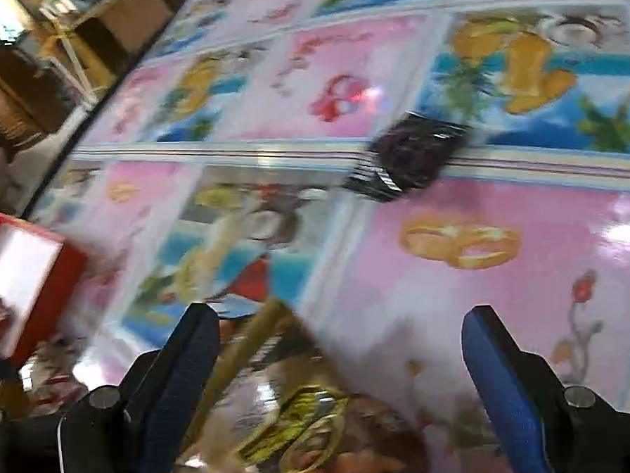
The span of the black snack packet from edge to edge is three centimetres.
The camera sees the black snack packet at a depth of twenty centimetres.
